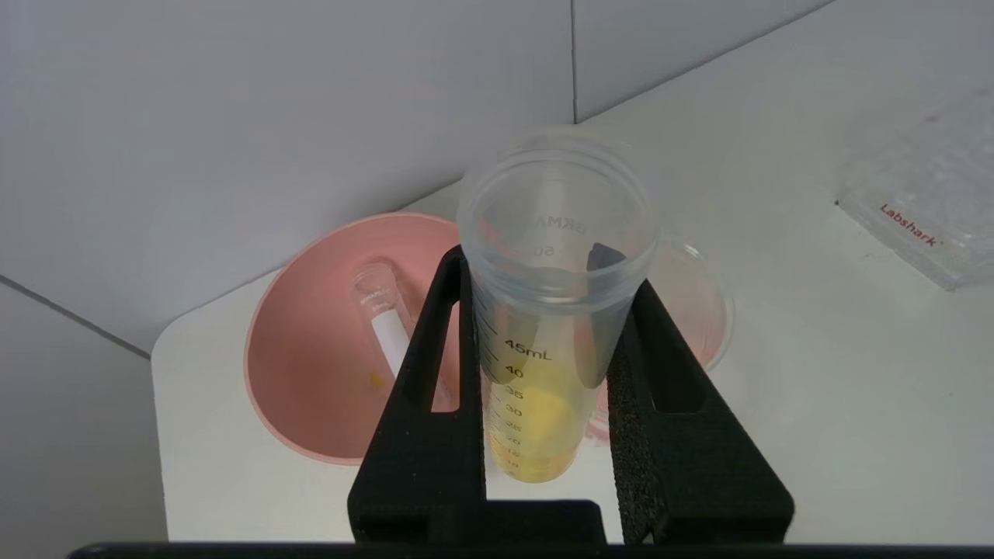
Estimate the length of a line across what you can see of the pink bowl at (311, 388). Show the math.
Physical span ≈ 14.2 cm
Edges: (283, 442), (384, 214)
Span in the image = √((384 - 283)² + (442 - 214)²) = 249 px
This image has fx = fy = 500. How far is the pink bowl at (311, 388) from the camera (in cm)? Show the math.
Distance = focal length · physical span / span in the image = 500 · 14.2 / 249 = 28.5 cm
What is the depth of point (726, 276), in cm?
33.8
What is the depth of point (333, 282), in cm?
32.4
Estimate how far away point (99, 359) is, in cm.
37.8
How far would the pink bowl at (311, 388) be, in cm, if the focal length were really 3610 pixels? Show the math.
Distance = focal length · physical span / span in the image = 3610 · 14.2 / 249 = 205.9 cm
